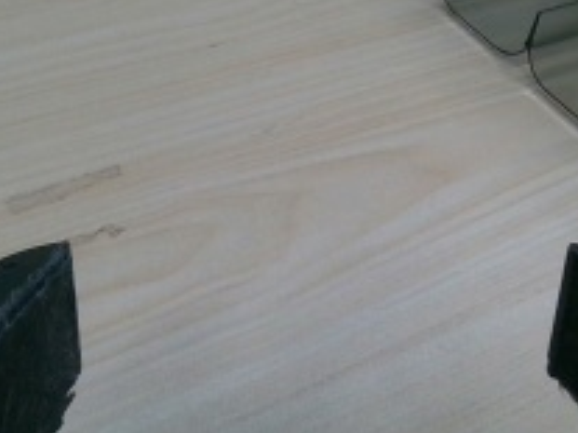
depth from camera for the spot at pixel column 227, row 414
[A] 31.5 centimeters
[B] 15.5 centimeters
B

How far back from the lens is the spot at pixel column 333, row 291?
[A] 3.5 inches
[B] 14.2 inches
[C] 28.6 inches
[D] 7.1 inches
D

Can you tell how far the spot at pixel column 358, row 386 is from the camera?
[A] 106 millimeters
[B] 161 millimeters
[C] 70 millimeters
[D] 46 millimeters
B

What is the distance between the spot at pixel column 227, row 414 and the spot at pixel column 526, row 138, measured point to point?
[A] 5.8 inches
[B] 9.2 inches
A

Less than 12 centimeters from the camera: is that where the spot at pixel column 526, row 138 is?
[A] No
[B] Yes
A

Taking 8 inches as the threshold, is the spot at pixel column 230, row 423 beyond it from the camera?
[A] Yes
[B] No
B

